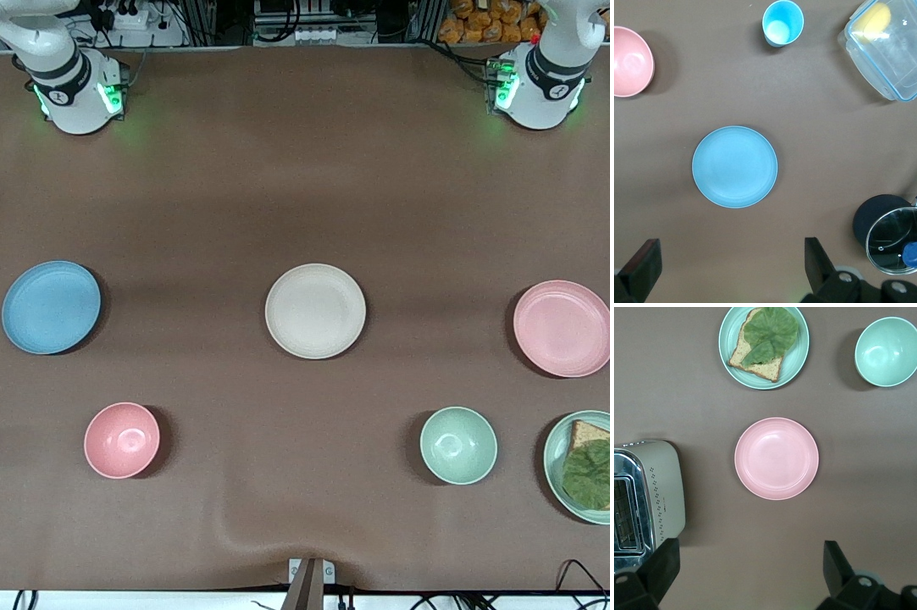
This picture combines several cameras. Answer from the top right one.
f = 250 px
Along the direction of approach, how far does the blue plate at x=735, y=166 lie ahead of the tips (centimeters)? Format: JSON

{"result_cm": 42}

